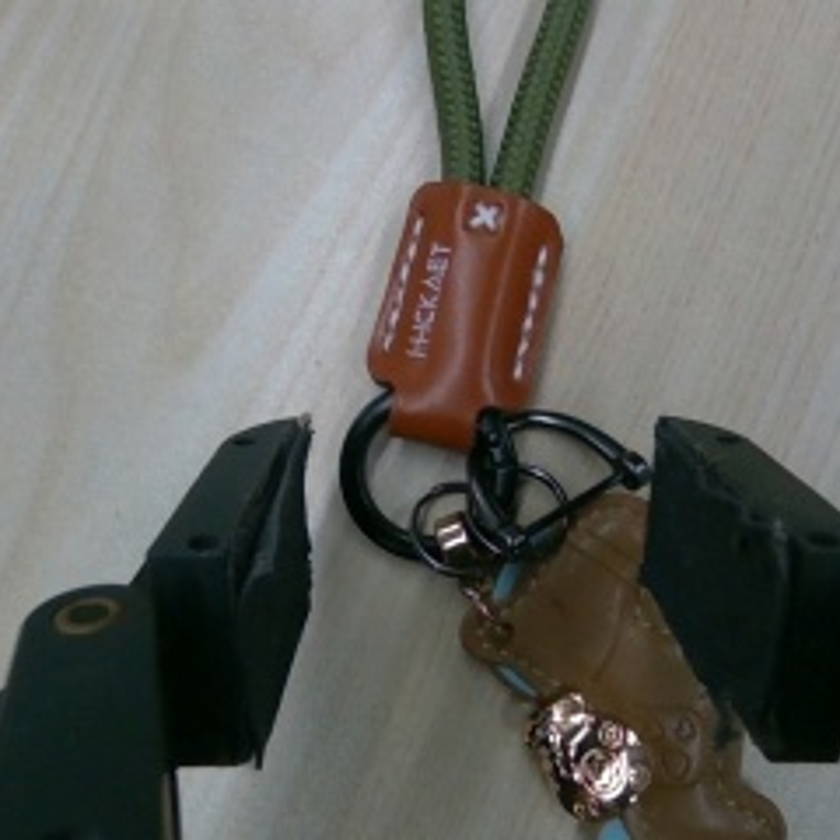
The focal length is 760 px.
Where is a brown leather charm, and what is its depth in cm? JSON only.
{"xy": [463, 313], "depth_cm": 11.1}
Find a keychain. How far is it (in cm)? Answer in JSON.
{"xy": [635, 743], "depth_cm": 11.0}
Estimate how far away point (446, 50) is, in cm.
12.2
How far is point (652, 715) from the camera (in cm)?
11.0
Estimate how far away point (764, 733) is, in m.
0.07
